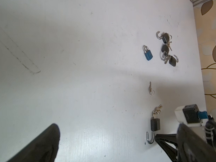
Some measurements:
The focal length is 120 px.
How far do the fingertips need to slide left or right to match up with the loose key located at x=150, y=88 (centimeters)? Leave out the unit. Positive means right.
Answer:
10.3
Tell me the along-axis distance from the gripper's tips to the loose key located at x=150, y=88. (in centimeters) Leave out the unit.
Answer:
23.0
